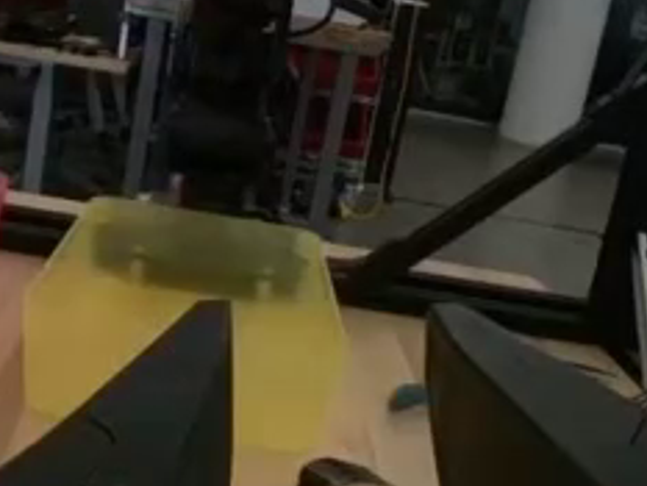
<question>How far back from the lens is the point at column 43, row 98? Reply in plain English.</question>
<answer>The distance between the lens and the point at column 43, row 98 is 9.2 feet.</answer>
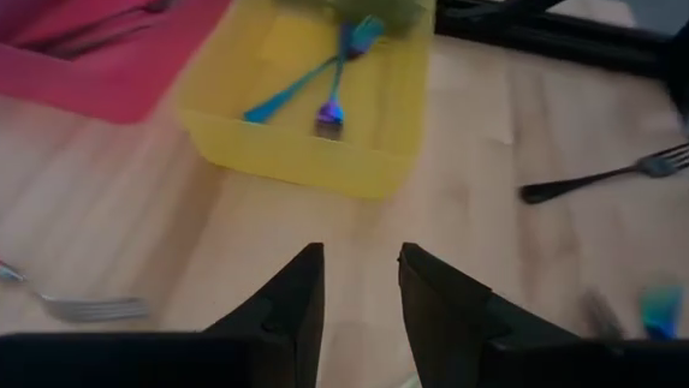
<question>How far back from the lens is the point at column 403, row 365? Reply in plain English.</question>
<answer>The distance between the lens and the point at column 403, row 365 is 0.8 feet.</answer>
